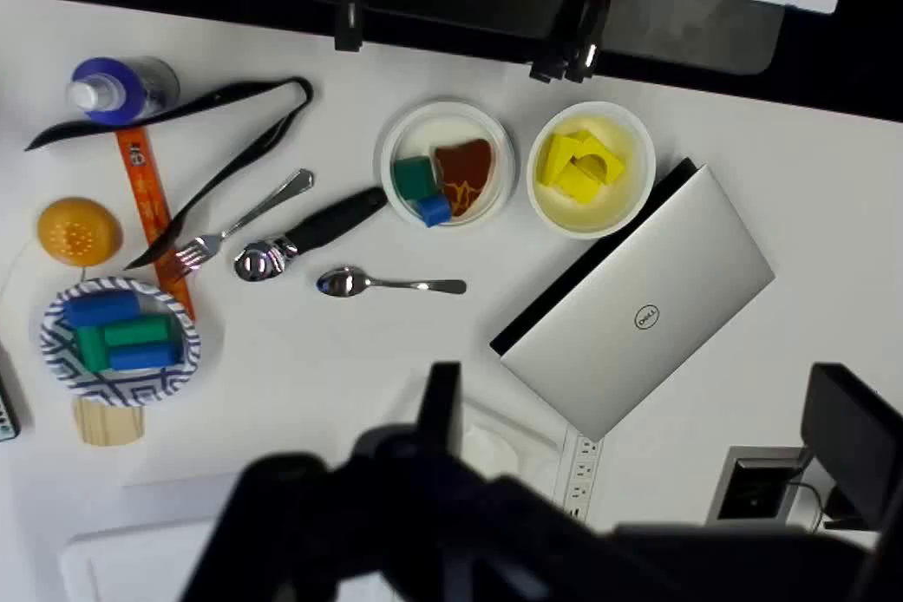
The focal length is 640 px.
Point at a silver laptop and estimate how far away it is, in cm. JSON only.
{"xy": [638, 304], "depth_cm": 81.2}
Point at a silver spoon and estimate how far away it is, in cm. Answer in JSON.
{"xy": [391, 284], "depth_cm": 77.2}
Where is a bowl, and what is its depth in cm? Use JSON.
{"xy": [116, 392], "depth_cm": 70.1}
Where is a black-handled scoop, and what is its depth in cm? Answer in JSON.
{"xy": [324, 226], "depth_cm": 69.7}
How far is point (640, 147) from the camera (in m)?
0.727
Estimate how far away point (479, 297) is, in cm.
80.9
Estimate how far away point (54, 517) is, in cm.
77.8
